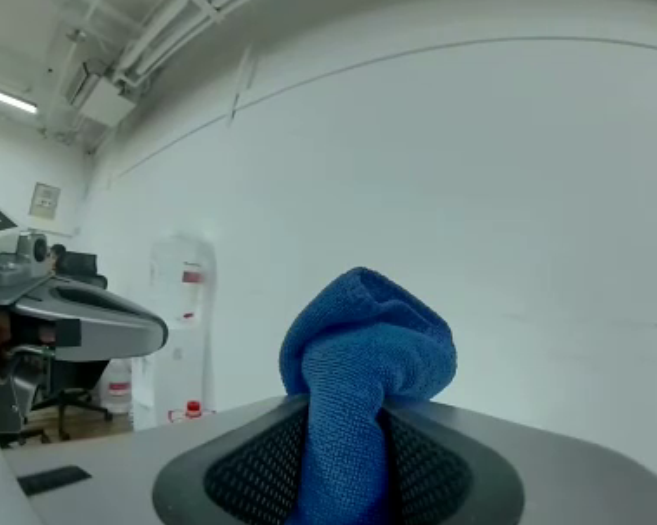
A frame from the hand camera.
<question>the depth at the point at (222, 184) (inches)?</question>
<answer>It's about 56.8 in away.</answer>
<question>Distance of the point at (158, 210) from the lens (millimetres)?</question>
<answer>Somewhere near 1848 mm.</answer>
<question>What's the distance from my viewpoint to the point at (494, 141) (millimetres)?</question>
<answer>738 mm from the camera.</answer>
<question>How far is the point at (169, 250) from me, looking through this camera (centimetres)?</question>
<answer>123.3 cm, roughly.</answer>
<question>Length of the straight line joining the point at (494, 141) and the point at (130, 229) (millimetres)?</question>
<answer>approx 2732 mm</answer>
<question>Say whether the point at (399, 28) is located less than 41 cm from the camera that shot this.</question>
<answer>No.</answer>
